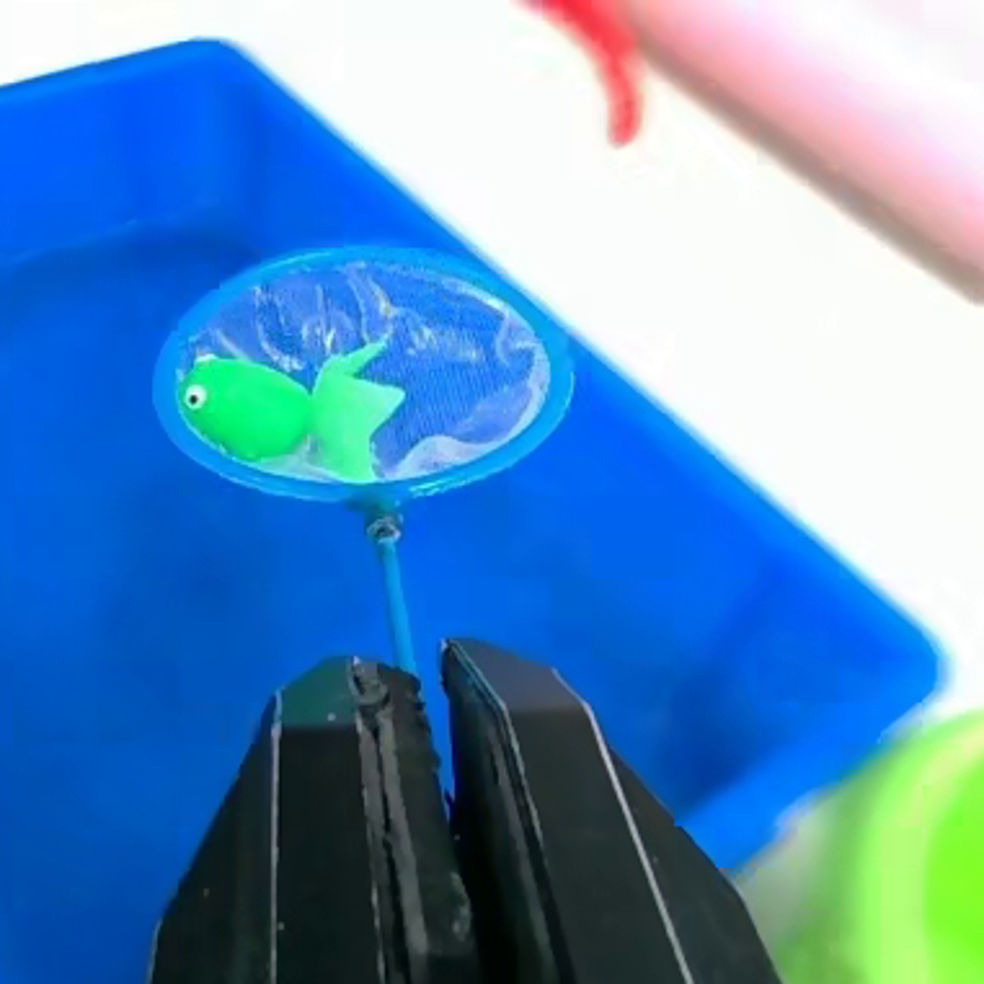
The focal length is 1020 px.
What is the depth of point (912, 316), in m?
0.379
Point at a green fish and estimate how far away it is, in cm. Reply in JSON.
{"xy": [254, 411], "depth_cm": 18.9}
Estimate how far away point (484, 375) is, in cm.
18.9
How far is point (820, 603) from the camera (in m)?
0.203
